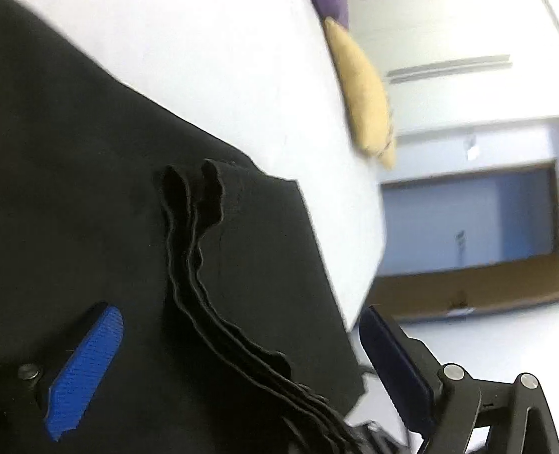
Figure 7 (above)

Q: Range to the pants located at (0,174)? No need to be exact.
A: roughly 6cm
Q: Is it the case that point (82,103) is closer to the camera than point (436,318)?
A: yes
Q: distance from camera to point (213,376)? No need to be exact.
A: roughly 14cm
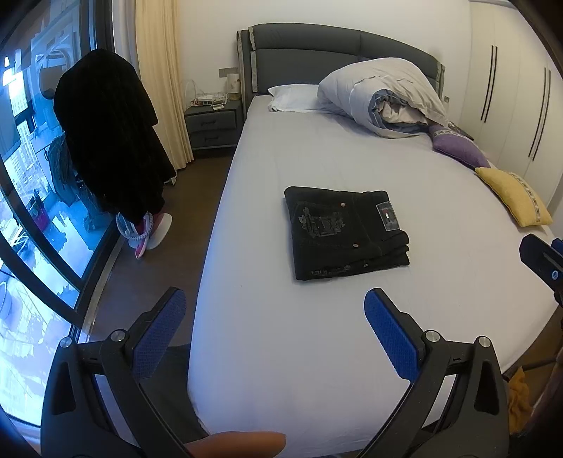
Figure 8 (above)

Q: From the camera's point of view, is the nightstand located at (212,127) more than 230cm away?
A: no
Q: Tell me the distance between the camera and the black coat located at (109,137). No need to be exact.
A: roughly 68cm
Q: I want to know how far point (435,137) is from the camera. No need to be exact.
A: roughly 84cm
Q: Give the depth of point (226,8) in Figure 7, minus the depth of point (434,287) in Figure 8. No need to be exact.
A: -13cm
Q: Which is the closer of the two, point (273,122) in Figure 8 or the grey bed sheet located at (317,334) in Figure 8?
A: the grey bed sheet located at (317,334) in Figure 8
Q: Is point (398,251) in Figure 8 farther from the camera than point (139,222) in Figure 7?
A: yes
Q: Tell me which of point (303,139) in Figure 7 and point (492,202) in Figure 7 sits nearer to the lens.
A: point (303,139) in Figure 7
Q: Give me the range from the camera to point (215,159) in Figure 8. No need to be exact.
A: roughly 188cm
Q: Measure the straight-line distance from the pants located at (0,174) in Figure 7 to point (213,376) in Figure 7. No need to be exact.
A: roughly 13cm
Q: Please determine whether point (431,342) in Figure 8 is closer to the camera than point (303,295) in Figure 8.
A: yes
